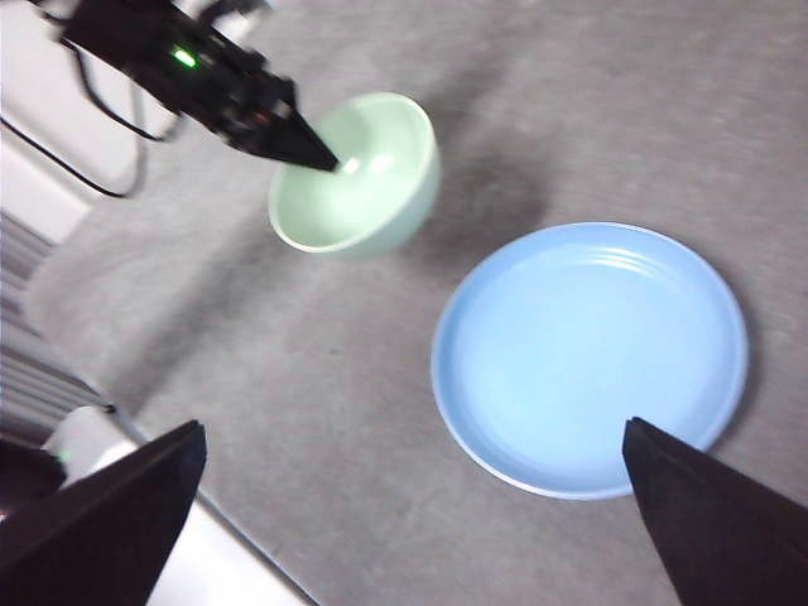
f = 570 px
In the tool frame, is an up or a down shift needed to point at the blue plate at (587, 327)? down
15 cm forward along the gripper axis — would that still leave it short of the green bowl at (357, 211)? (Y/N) Y
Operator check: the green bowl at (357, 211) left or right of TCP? left
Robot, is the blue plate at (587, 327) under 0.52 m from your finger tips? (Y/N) Y
